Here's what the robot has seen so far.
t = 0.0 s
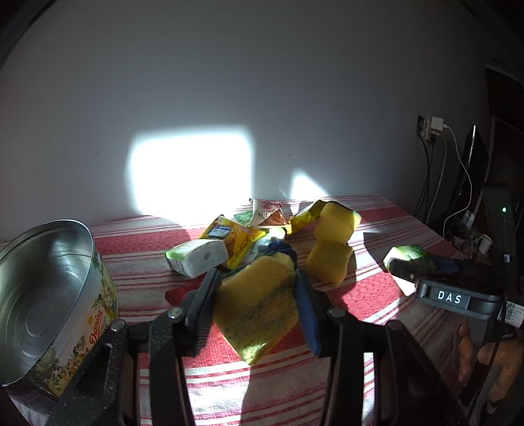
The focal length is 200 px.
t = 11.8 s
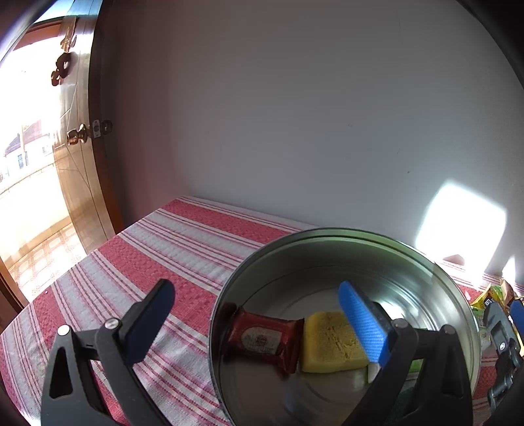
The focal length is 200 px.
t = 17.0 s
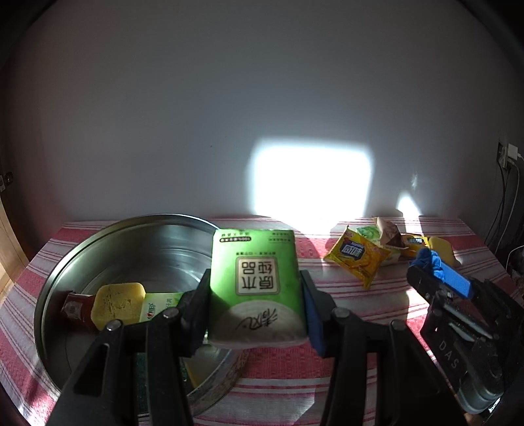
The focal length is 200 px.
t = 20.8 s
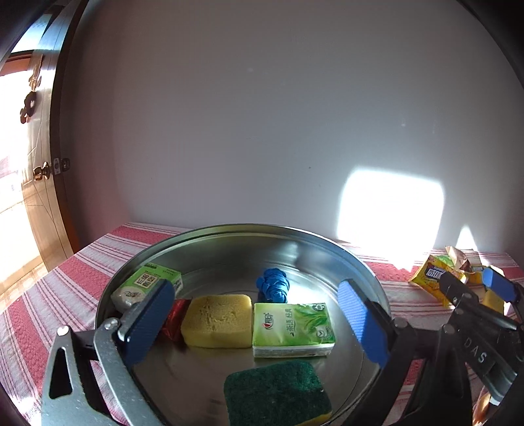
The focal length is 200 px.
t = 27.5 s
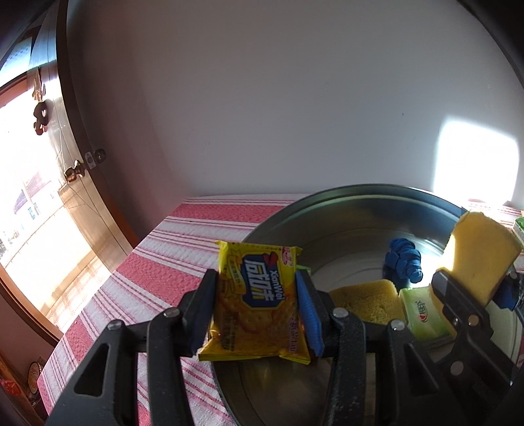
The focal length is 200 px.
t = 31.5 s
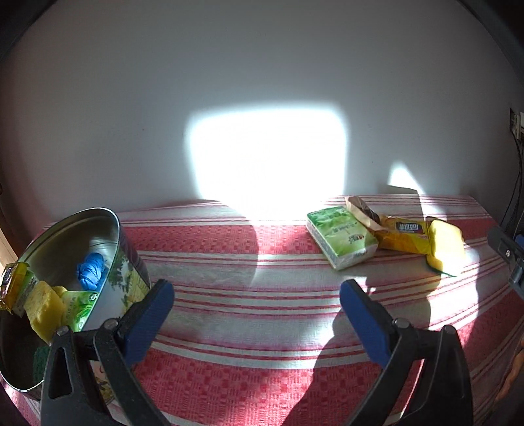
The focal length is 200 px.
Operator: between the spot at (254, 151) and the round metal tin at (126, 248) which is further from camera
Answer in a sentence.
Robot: The spot at (254, 151) is more distant.
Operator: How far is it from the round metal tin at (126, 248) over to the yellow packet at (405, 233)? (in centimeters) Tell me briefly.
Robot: Roughly 26.7 centimeters.
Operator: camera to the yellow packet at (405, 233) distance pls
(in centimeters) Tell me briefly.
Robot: Approximately 16.6 centimeters.
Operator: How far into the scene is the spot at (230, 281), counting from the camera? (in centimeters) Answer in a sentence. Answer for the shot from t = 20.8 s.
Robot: It's roughly 25.7 centimeters from the lens.
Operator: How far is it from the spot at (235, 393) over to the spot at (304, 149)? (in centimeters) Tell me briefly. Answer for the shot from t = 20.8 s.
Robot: Around 34.0 centimeters.
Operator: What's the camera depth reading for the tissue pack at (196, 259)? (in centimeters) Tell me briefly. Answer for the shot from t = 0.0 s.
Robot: Approximately 18.1 centimeters.
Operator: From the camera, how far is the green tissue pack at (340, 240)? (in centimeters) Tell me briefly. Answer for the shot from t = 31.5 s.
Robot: Somewhere near 17.3 centimeters.
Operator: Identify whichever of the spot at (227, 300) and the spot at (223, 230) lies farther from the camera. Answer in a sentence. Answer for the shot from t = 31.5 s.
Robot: The spot at (223, 230) sits farther back.
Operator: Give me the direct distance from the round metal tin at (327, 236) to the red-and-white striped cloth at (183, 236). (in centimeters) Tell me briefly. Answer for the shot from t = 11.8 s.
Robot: Estimated: 22.4 centimeters.
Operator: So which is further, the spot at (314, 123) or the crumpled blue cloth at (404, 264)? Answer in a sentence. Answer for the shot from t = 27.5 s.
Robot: I think the spot at (314, 123).
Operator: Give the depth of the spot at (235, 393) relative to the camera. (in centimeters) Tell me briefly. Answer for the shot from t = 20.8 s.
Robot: 9.5 centimeters or so.
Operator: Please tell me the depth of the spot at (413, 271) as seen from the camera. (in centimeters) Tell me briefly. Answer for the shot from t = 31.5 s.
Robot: 15.9 centimeters from the camera.
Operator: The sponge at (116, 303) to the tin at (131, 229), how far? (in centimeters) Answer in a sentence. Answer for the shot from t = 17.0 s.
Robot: They're about 12.3 centimeters apart.
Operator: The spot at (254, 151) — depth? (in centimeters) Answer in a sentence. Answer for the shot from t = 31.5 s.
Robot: I'd say 26.5 centimeters.
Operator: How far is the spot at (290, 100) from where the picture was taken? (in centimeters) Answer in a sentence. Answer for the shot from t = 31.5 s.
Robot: I'd estimate 21.8 centimeters.
